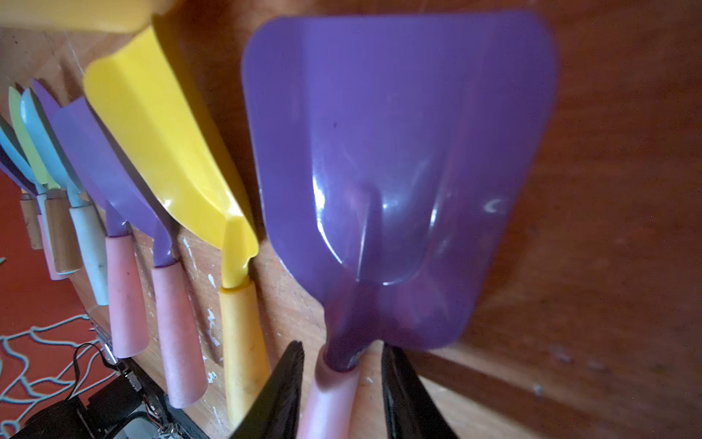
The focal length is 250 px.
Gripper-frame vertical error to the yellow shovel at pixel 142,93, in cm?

8.4 centimeters up

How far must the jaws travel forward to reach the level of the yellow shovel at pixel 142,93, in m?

approx. 0.044 meters

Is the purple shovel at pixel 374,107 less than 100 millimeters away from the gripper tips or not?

yes

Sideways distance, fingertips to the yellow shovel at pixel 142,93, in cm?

8.1 centimeters to the left

